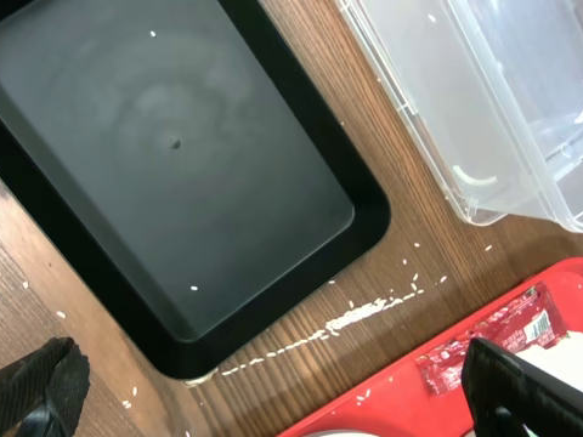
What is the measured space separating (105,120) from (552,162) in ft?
1.17

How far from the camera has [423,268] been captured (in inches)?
12.81

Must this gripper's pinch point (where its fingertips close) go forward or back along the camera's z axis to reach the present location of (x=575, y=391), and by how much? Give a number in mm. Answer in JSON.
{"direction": "back", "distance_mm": 26}

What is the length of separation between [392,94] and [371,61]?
3.0cm

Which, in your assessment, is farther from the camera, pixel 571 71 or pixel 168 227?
pixel 571 71

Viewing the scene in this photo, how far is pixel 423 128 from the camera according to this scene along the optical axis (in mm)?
310

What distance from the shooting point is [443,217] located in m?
0.33

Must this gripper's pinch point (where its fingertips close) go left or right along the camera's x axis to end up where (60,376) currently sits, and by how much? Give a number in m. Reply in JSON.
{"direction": "left", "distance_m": 0.045}

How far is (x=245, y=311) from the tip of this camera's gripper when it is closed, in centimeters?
20.3

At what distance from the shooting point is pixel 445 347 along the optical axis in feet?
1.08

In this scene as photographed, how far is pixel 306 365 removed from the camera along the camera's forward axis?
309 mm

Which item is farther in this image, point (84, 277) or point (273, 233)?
point (273, 233)

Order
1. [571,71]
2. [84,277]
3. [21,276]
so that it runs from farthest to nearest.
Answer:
[571,71] → [21,276] → [84,277]

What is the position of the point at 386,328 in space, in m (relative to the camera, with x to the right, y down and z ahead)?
(0.077, 0.089, 0.322)

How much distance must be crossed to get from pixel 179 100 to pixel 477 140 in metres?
0.20

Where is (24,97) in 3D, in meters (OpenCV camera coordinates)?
(-0.179, -0.081, 0.255)

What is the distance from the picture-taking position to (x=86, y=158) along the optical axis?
26.6 cm

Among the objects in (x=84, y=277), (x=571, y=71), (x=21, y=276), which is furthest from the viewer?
(x=571, y=71)

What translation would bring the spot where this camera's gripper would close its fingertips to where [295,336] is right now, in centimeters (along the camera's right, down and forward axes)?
(0.8, 5.8, 21.1)

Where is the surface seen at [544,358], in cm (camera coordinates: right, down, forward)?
(20.8, 11.5, 32.9)

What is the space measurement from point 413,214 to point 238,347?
0.17 m

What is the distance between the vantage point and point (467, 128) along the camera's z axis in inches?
10.34

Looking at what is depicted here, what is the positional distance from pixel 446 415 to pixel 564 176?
225 mm

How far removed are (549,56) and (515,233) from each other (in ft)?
0.49

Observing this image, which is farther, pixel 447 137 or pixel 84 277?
pixel 447 137

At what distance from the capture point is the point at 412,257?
0.32 metres

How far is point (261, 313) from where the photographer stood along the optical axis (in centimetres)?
28.5
